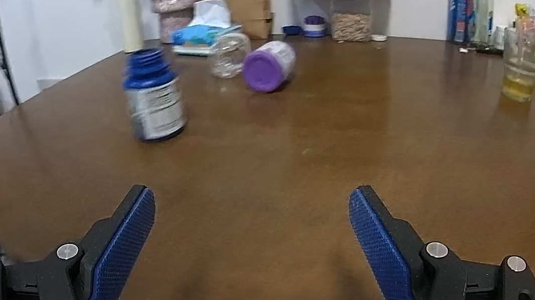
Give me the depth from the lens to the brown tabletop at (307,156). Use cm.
~29.9 centimeters

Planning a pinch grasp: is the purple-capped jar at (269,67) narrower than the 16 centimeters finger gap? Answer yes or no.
Yes

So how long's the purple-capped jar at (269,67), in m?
~0.091 meters

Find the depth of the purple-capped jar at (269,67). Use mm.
~436 millimeters

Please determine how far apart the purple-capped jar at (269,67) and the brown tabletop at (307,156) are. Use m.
~0.176 meters

